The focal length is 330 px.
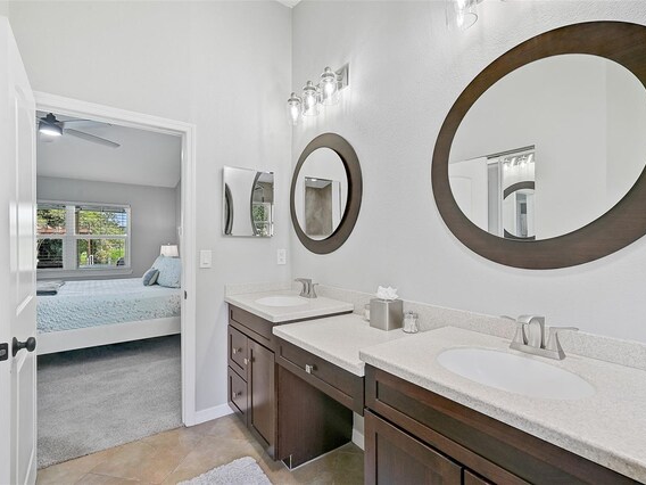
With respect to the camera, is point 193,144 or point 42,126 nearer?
point 193,144

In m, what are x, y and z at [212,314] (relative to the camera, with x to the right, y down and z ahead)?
(-0.82, 0.53, 2.44)

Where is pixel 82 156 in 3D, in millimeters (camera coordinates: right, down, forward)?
(-3619, -1291, 4996)

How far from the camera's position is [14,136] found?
127 centimetres

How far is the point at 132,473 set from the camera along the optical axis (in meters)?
1.87

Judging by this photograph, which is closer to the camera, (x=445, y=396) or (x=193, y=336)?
(x=445, y=396)

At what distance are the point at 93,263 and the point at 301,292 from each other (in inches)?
201

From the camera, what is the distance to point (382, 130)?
1935mm

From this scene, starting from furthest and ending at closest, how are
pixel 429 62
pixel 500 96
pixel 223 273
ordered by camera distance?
1. pixel 223 273
2. pixel 429 62
3. pixel 500 96

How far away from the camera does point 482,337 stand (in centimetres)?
137

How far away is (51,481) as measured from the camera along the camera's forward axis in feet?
5.92

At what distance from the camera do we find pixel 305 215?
2.58 metres

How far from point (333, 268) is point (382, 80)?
1225 millimetres

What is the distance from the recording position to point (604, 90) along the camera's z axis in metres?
1.10

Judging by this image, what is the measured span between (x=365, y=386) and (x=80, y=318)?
3.42m

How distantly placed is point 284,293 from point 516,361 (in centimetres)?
174

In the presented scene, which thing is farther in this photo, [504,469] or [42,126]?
[42,126]

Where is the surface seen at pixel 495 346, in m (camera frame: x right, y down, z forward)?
(0.65, 0.39, 1.25)

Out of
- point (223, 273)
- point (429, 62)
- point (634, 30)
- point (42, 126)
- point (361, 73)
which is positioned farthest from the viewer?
point (42, 126)

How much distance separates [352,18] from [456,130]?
3.96ft

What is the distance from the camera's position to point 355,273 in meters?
2.15

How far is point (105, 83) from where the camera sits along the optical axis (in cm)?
205

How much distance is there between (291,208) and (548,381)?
6.79ft
